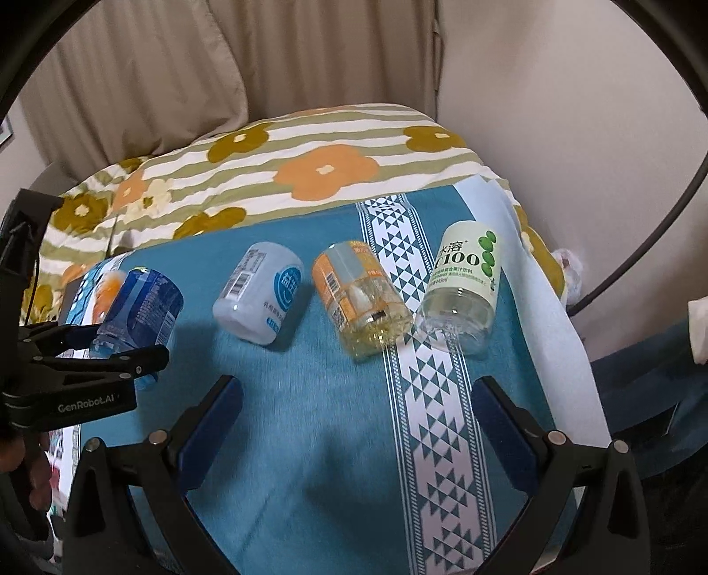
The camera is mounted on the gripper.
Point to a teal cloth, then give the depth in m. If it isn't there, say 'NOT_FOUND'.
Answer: column 309, row 398, 0.218 m
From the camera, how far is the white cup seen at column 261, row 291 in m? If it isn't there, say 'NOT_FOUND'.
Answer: 0.210 m
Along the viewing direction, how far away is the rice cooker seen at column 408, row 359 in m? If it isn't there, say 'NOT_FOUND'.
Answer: NOT_FOUND
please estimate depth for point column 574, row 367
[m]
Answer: 0.157 m
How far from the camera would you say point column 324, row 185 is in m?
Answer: 0.678 m
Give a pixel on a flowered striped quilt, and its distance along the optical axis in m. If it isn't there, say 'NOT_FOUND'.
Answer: column 309, row 155, 0.770 m
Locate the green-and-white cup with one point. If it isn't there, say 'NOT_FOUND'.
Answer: column 465, row 283
